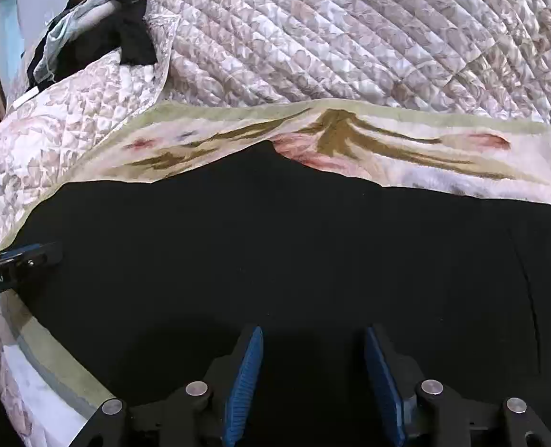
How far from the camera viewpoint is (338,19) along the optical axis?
0.409m

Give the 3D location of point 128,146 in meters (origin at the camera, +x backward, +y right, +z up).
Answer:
(-0.421, -0.238, 0.128)

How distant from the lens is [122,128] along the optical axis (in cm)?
47.5

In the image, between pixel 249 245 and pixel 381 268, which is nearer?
pixel 381 268

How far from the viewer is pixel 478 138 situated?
0.937 feet

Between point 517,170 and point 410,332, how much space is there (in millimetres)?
244

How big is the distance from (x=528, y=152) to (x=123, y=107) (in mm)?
660

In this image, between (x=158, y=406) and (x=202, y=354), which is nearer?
(x=158, y=406)

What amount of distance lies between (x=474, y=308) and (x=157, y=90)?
25.29 inches

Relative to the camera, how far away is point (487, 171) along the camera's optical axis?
228 mm

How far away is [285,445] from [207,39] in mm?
625

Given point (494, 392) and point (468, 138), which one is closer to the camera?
point (494, 392)

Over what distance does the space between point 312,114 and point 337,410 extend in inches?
13.94

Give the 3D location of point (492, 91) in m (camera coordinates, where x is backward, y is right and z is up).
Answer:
(-0.353, 0.346, 0.236)

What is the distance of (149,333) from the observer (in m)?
0.140

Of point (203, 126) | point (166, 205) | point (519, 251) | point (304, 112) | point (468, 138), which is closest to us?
point (519, 251)

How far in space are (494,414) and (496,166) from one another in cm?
27.1

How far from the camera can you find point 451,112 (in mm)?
397

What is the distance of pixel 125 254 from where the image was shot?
19.7cm

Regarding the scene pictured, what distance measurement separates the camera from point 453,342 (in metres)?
0.102

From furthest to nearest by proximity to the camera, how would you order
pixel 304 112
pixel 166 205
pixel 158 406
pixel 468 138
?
pixel 304 112 > pixel 468 138 > pixel 166 205 > pixel 158 406

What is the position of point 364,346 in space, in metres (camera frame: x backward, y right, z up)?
(-0.113, 0.037, -0.052)

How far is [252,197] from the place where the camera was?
217 millimetres
